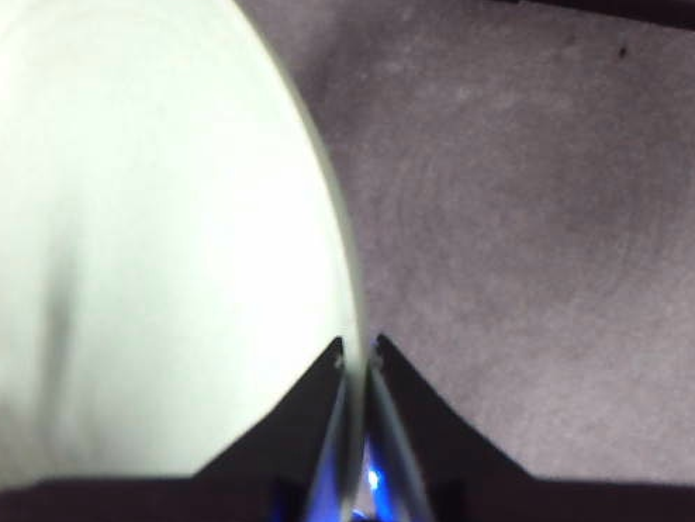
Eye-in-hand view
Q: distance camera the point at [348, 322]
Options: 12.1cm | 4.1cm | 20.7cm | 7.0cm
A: 12.1cm
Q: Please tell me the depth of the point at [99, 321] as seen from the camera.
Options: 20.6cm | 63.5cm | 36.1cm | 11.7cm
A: 20.6cm
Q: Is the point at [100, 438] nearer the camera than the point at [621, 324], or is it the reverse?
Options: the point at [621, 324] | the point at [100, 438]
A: the point at [100, 438]
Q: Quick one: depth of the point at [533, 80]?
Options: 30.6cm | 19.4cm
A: 30.6cm
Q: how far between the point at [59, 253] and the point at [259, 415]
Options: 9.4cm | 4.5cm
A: 9.4cm
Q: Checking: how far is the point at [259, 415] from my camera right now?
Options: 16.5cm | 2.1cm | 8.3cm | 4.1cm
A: 16.5cm
